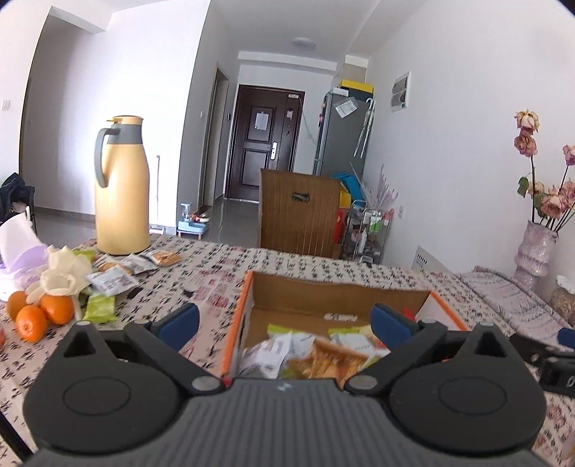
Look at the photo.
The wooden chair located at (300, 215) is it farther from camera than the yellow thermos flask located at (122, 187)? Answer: yes
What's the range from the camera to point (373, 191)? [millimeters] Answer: 2544 mm
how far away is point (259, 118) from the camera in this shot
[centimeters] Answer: 435.8 cm
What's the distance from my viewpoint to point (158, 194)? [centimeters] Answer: 256.9 cm
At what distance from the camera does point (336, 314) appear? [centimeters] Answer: 44.2 cm
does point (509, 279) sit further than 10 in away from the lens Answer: yes
